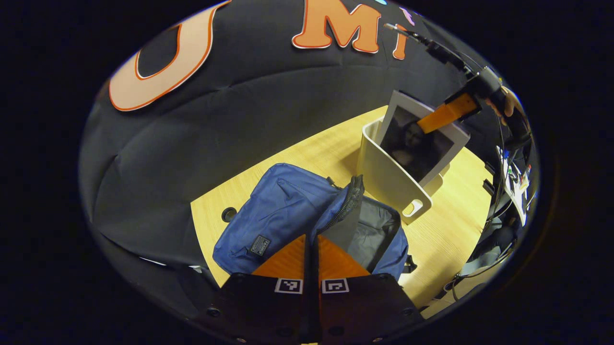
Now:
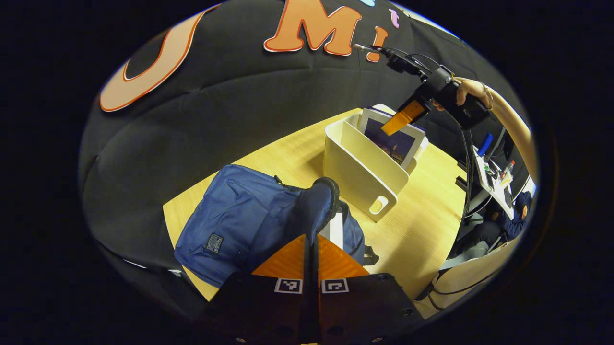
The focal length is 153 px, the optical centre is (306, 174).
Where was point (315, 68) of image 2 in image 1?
[344, 65]
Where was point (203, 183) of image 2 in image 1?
[233, 181]
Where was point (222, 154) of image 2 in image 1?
[252, 152]
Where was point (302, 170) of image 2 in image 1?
[335, 169]
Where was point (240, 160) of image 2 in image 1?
[270, 158]
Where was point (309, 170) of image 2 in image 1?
[342, 170]
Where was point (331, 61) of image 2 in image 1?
[360, 58]
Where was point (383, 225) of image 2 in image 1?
[414, 228]
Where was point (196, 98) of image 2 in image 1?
[225, 95]
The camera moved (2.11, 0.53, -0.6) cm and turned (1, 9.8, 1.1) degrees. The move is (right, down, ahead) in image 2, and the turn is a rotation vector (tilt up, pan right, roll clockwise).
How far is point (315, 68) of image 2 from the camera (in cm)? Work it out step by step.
Match in image 1: (344, 65)
Lens distortion: too large to triangulate
Estimated depth ~ 37.3 cm
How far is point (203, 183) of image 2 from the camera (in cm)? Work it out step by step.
Match in image 1: (233, 181)
Lens distortion: too large to triangulate
Estimated depth ~ 42.3 cm
